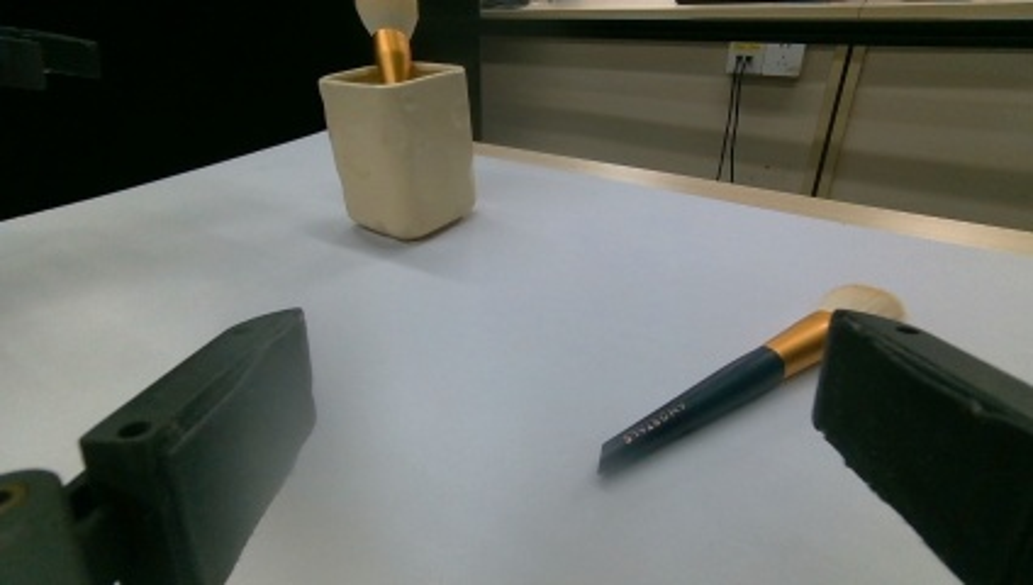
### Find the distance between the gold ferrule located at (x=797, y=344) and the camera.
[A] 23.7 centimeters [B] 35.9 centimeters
A

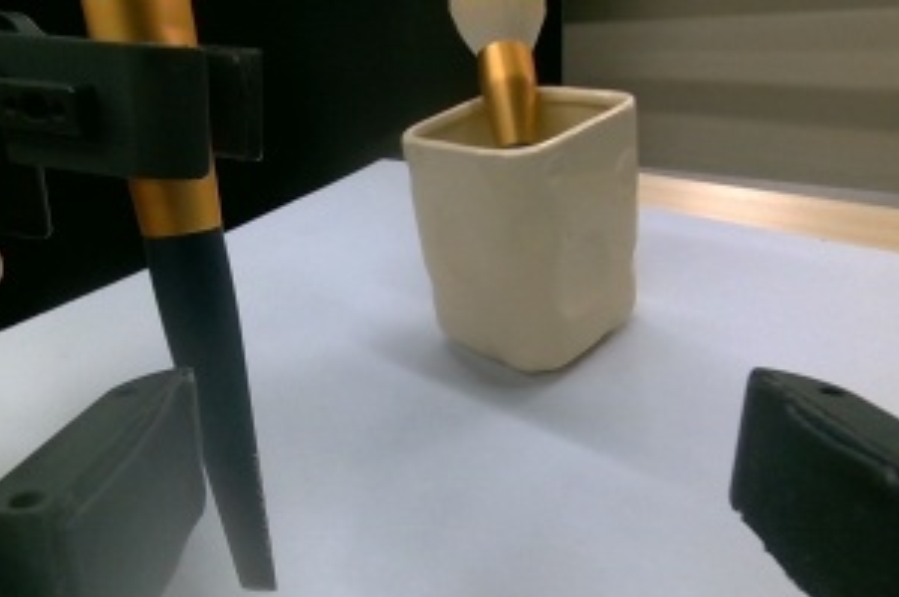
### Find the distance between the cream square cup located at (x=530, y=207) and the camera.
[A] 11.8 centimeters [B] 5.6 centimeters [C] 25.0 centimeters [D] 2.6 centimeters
C

